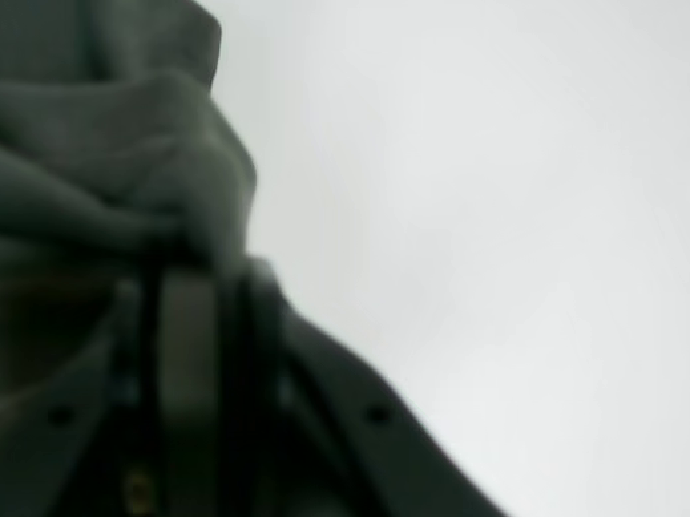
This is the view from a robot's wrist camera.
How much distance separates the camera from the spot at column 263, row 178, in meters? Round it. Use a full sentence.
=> The range from the camera to the spot at column 263, row 178 is 0.24 m.
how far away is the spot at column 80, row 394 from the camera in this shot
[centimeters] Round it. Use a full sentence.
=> The depth of the spot at column 80, row 394 is 8 cm.
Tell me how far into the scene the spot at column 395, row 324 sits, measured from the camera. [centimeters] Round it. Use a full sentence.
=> In this image, the depth of the spot at column 395, row 324 is roughly 25 cm.
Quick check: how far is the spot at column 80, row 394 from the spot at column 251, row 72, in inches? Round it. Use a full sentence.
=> The spot at column 251, row 72 lies at a distance from the spot at column 80, row 394 of about 7 in.
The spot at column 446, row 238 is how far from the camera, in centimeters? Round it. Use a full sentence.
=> In this image, the depth of the spot at column 446, row 238 is roughly 26 cm.
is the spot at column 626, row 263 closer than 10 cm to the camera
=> No.
